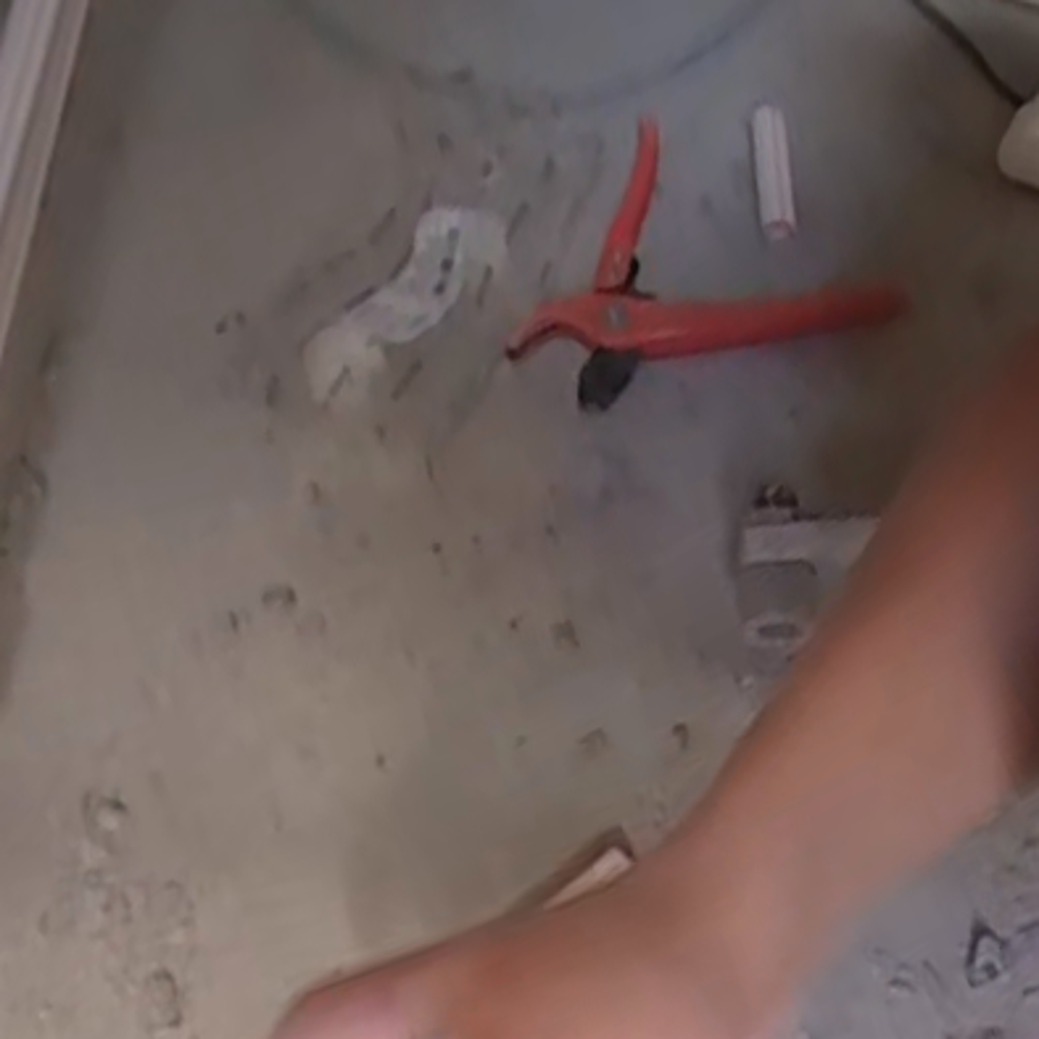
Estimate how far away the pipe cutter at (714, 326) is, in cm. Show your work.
Edges: (638, 126), (902, 309)
Actual size across the view ≈ 17.5 cm
Size in pixels = √((902 - 638)² + (309 - 126)²) = 321 px
Focal length ≈ 1580 px
Distance = focal length × actual size / size in pixels = 1580 × 17.5 / 321 = 86.1 cm
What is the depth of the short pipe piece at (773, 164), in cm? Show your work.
Edges: (766, 104), (779, 240)
Actual size across the view ≈ 7.7 cm
Size in pixels = √((779 - 766)² + (240 - 104)²) = 137 px
Distance = focal length × actual size / size in pixels = 1580 × 7.7 / 137 = 88.8 cm
